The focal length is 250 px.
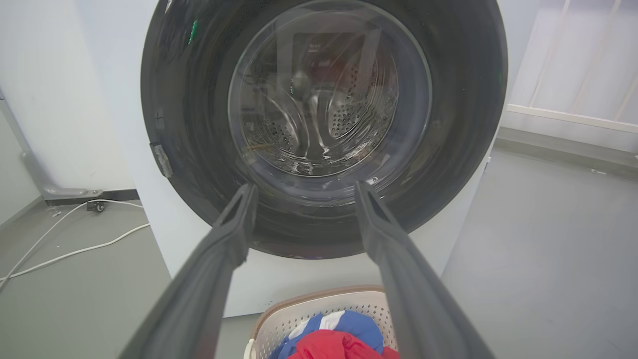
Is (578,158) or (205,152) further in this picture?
(578,158)

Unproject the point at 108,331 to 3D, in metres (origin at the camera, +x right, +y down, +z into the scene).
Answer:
(-0.491, 0.376, 0.553)

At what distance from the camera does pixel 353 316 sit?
0.47 metres

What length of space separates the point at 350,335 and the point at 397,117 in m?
0.40

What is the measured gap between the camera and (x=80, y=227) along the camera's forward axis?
0.87m

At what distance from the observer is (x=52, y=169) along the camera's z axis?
889mm

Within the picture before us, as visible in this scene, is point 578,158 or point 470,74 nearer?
point 470,74

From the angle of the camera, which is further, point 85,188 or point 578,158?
point 578,158

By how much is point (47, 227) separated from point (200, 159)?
1.01 meters

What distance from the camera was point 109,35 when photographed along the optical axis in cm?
27.5

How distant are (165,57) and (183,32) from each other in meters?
0.03

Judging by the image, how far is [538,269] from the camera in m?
0.71

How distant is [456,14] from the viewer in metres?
0.29

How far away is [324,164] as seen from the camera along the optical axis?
0.46 metres

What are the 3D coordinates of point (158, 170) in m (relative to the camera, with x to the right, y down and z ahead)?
(-0.233, -0.003, 0.359)

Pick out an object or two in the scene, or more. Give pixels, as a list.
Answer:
- washing machine door (329, 99)

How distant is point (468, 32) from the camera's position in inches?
11.89

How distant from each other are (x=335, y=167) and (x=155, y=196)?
0.992ft
